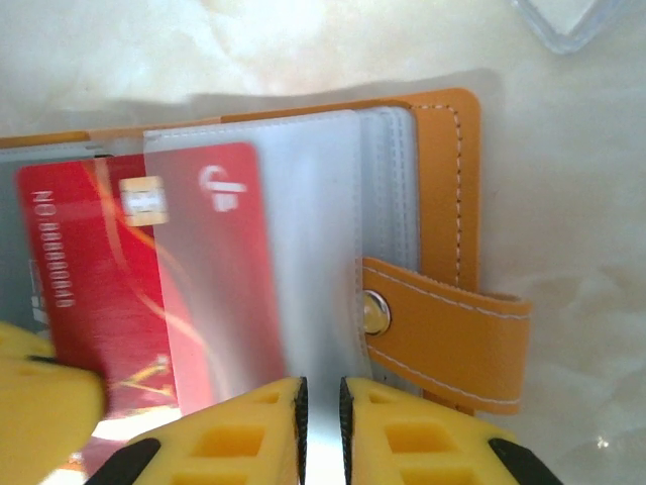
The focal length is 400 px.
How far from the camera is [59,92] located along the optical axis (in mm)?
121

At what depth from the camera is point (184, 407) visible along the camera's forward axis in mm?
97

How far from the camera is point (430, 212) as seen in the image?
0.265ft

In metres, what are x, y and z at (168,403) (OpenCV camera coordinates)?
(-0.038, 0.039, 0.098)

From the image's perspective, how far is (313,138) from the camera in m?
0.083

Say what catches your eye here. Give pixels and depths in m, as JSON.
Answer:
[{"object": "open card holder", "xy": [445, 183], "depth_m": 0.079}]

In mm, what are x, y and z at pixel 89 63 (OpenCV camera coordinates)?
(-68, -54, 115)

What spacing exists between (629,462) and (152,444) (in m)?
0.092

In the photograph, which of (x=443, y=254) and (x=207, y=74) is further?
(x=207, y=74)

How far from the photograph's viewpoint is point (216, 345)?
0.309 feet

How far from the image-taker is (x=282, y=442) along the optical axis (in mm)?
64

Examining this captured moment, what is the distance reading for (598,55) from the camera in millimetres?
72

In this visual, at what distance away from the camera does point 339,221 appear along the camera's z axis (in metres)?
0.084

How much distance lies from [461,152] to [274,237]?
0.043m

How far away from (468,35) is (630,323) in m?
0.065

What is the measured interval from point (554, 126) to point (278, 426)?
7.6 centimetres
